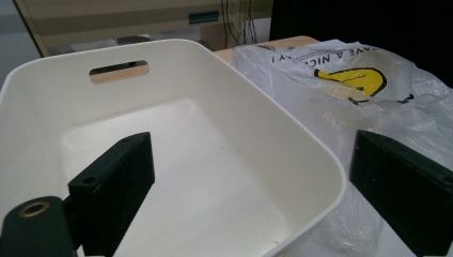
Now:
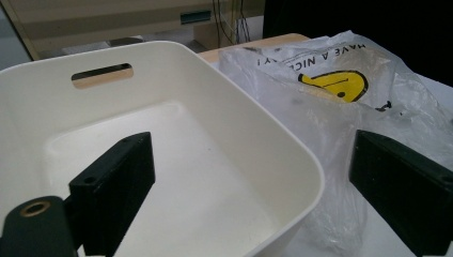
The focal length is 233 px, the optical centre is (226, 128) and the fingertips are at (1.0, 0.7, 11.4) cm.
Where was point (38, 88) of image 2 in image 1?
[57, 82]
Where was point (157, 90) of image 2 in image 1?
[171, 87]
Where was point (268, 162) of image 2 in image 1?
[284, 161]
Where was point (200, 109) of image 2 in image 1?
[213, 107]
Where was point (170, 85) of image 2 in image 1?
[183, 82]
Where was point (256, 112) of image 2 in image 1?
[273, 111]
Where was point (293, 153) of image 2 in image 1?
[311, 153]
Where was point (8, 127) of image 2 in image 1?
[29, 119]
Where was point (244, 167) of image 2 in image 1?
[257, 166]
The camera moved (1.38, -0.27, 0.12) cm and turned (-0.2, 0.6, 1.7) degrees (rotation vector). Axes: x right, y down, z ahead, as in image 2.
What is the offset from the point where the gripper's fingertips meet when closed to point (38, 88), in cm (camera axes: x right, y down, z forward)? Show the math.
Same point in image 1: (57, 82)
Lens distortion: small
Corrected for the turn = (57, 82) rotated by (0.2, -0.6, -1.7) degrees = (52, 86)
Parallax in x = 52 - 38 = 14 px
Pixels from centre = 52 - 226 = -174 px
Depth = (focal length * move right - pixels from centre * move ahead) / parallax = (233 * 1.38 - (-174) * 0.12) / 14 = (321.54 - (-20.88)) / 14 = 342.42 / 14 = 24.5 cm
Right of the camera ≈ -20.0 cm
Down from the camera ≈ -4.3 cm
From the fingertips = (right, down, depth) - fingertips = (-20.0, -4.3, 24.5) - (1.0, 0.7, 11.4) = (-21.0, -5.0, 13.1) cm
Between the fingers? no
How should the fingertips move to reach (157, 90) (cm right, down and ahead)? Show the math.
Same point in image 1: (171, 87)
Lens distortion: small
Corrected for the turn = (171, 87) rotated by (0.2, -0.6, -1.7) degrees = (167, 88)
Parallax in x = 167 - 157 = 10 px
Pixels from centre = 167 - 226 = -59 px
Depth = (focal length * move right - pixels from centre * move ahead) / parallax = (233 * 1.38 - (-59) * 0.12) / 10 = (321.54 - (-7.08)) / 10 = 328.62 / 10 = 32.9 cm
Right of the camera = (x - centre x) * depth / focal length = (157 - 226) * 32.9 / 233 = -9.7 cm
Down from the camera = (y - centre y) * depth / focal length = (90 - 128) * 32.9 / 233 = -5.4 cm
From the fingertips = (right, down, depth) - fingertips = (-9.7, -5.4, 32.9) - (1.0, 0.7, 11.4) = (-10.7, -6.1, 21.5) cm
Between the fingers? no
